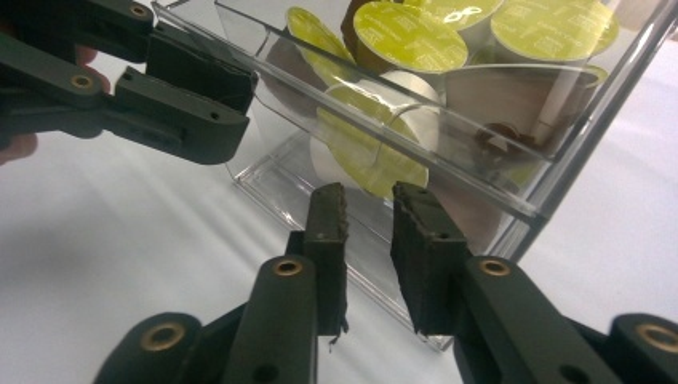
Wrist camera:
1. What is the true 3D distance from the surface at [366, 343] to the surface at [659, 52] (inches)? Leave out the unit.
12.9
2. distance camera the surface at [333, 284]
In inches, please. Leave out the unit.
2.7
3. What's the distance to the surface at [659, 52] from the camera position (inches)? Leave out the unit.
11.0
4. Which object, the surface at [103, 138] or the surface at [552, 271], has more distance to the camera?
surface at [103, 138]
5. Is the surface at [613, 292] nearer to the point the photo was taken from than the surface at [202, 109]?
Nope
